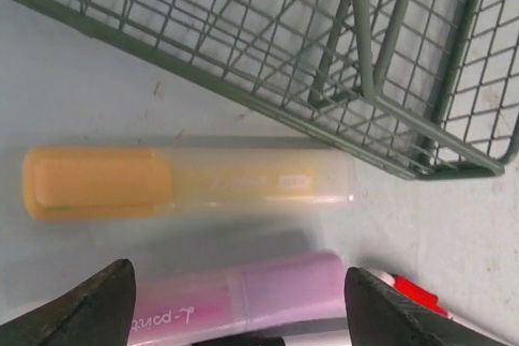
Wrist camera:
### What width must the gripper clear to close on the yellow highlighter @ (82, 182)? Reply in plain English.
The yellow highlighter @ (82, 182): about 0.021 m.

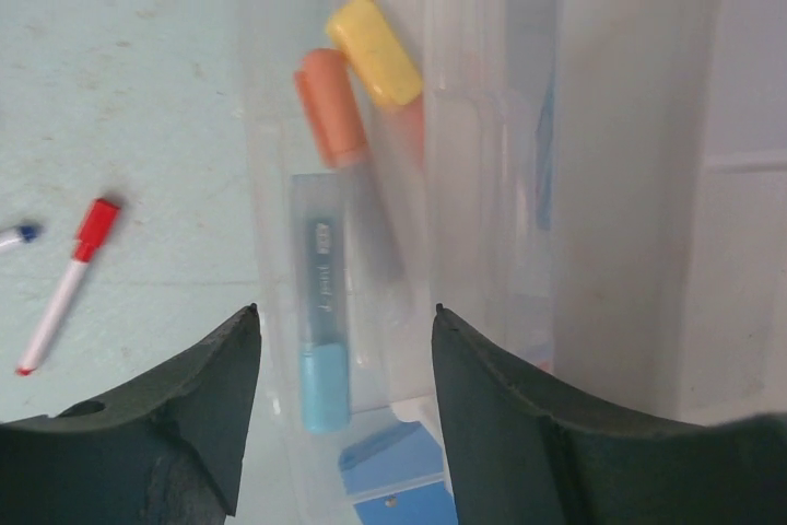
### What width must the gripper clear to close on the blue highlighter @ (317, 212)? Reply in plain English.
The blue highlighter @ (317, 212): about 0.021 m.

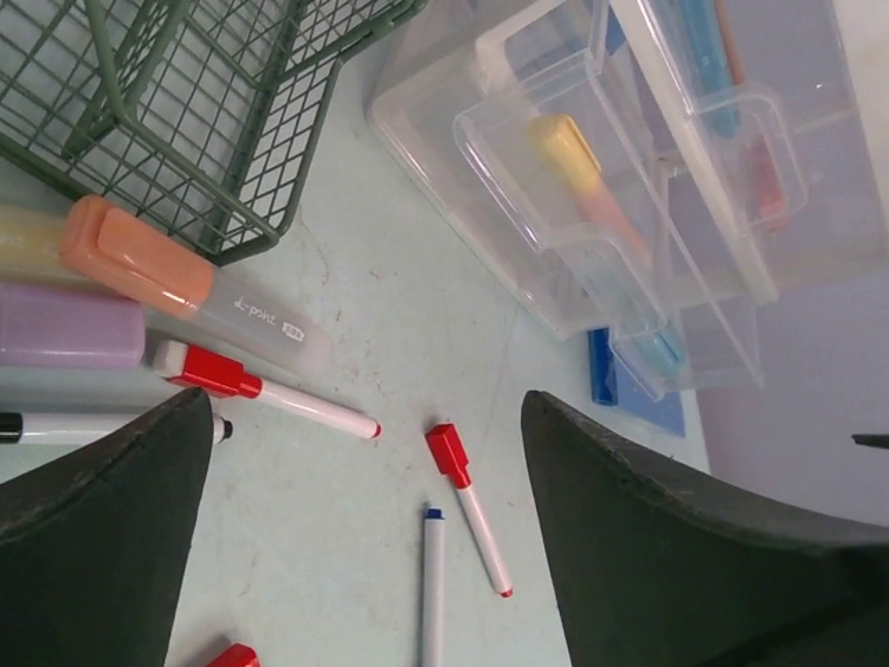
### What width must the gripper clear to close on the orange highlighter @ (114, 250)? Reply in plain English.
The orange highlighter @ (114, 250): about 0.020 m.

